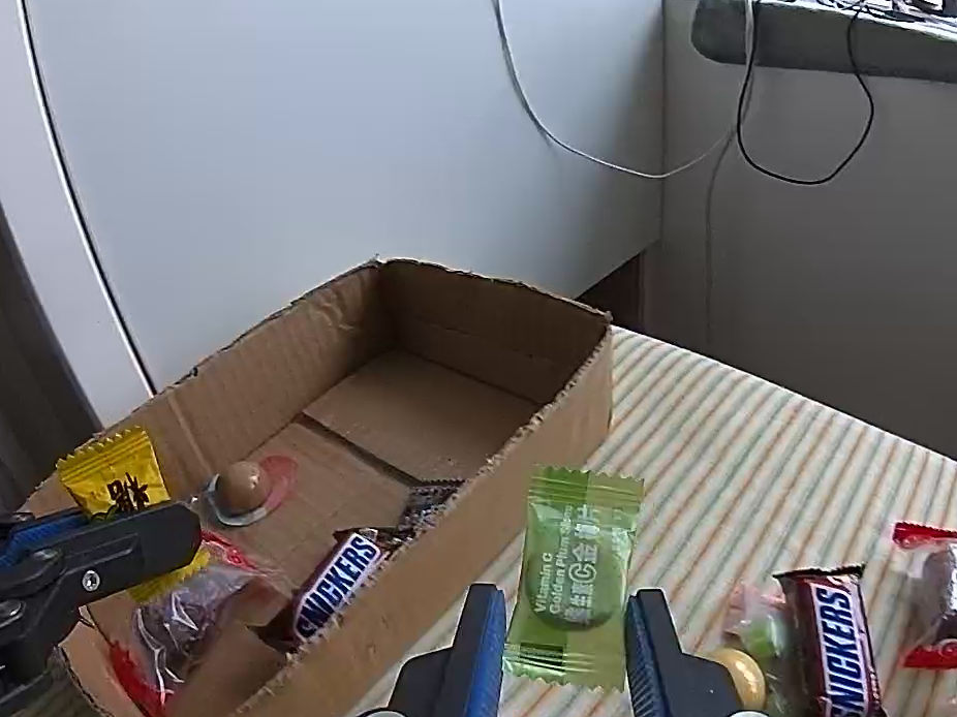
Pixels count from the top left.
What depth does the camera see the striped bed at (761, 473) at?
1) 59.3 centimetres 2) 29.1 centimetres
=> 2
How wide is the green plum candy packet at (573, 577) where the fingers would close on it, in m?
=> 0.021 metres
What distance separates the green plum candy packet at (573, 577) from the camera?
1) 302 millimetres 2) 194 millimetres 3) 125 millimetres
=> 3
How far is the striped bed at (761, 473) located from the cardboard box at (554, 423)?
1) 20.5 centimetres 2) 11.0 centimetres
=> 2
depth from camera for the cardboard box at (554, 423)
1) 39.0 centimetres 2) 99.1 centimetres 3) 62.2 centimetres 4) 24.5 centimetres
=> 4
